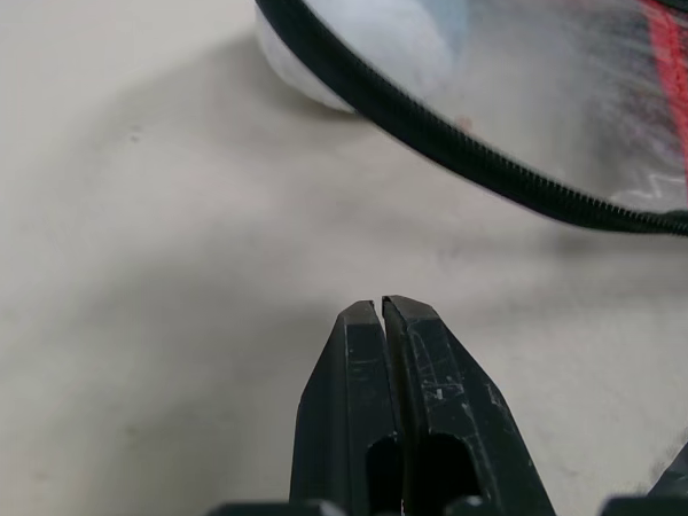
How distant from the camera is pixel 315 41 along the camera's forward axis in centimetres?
10.0

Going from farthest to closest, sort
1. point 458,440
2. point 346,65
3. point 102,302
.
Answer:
point 102,302 → point 346,65 → point 458,440

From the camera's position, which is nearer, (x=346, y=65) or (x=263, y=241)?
(x=346, y=65)

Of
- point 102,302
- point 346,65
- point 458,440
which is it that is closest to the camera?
point 458,440

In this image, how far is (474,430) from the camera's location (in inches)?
2.38

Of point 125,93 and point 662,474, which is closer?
point 662,474

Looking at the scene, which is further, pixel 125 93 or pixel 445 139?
pixel 125 93

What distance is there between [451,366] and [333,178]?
112 mm

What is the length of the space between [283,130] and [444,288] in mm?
89

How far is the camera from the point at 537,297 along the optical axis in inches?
5.88

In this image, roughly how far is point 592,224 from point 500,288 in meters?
0.042

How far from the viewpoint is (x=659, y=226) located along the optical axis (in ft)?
0.390

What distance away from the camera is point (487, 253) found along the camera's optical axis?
156 millimetres

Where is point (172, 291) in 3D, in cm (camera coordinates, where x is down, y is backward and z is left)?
(1.1, -14.0, 5.4)

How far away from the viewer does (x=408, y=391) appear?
0.067 meters

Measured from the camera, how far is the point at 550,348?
0.464 ft

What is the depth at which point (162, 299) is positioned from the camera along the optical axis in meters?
0.139

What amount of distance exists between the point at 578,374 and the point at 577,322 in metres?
0.017

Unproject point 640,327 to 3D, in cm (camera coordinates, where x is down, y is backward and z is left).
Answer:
(2.3, -14.6, -9.6)

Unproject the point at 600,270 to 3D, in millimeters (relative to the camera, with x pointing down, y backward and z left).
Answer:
(4, -155, -88)

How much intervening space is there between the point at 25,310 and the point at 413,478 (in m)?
0.131

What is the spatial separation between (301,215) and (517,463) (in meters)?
0.117

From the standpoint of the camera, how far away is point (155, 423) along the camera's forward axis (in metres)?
0.117
